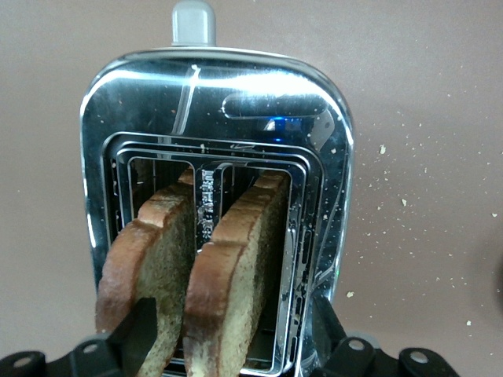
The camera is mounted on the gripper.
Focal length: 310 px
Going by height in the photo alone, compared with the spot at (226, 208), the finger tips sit lower.
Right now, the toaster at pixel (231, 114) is 10.1 cm from the gripper tips.
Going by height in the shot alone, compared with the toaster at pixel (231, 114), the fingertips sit lower.
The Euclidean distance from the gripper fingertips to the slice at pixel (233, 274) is 3.5 cm.
